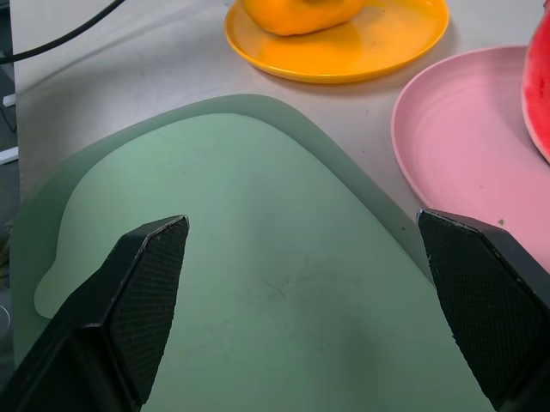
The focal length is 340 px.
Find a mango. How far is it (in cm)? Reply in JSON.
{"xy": [285, 17], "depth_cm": 28.7}
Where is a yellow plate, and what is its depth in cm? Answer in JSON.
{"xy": [392, 32], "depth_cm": 29.5}
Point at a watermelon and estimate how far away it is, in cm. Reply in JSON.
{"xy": [535, 94], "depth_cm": 19.5}
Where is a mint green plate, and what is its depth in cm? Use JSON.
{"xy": [306, 312], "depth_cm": 16.3}
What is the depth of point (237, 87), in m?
0.280
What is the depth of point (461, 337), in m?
0.078
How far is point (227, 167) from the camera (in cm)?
22.3
